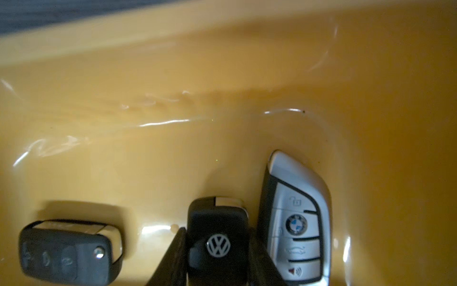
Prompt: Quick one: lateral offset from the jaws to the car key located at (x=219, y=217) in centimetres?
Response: left by 0.2 centimetres

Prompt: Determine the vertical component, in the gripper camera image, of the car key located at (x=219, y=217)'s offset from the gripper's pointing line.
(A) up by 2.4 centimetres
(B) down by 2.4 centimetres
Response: A

